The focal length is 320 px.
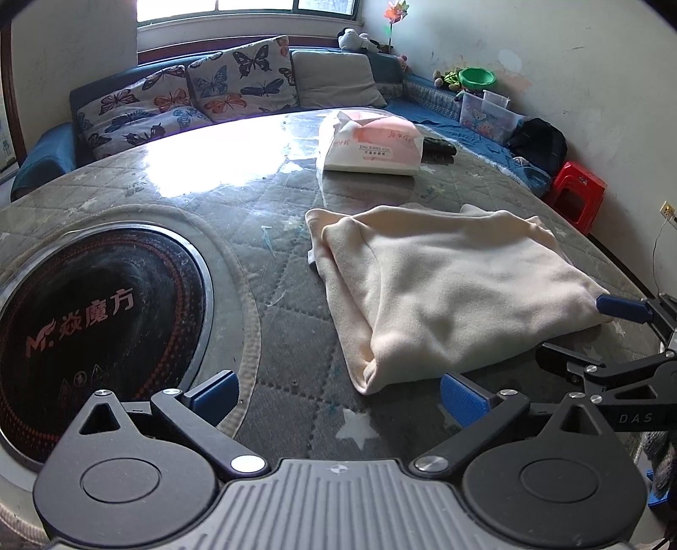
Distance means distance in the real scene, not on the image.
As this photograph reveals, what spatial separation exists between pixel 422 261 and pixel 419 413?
0.11 metres

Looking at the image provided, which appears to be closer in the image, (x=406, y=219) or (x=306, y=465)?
(x=306, y=465)

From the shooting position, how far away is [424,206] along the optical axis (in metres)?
0.33

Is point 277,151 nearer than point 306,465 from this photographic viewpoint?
No

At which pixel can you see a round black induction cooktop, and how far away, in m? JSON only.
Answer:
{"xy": [93, 322], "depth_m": 0.183}

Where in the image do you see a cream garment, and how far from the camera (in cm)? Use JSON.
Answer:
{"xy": [449, 292], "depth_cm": 20.5}

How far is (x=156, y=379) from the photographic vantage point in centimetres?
16.7

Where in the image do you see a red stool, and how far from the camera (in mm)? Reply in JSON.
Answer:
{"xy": [576, 195], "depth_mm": 1333}

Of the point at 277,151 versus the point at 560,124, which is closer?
the point at 277,151

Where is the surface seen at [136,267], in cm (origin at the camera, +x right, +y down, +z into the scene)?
(-17.3, -2.6, 22.5)

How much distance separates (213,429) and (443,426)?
0.14 metres

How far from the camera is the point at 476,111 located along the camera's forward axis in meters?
1.62

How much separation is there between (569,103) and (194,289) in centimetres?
217.7

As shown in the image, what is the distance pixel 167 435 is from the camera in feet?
0.26

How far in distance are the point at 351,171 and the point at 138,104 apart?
1.48 meters

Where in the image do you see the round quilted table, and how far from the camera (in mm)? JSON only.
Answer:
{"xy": [271, 322], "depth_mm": 205}

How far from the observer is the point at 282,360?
18.7 centimetres

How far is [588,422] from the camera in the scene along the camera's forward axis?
0.07 metres

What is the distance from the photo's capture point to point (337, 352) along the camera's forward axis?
0.20 metres

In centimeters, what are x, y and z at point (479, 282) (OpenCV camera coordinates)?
(10.1, -1.1, 21.5)

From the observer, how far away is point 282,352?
0.19 metres
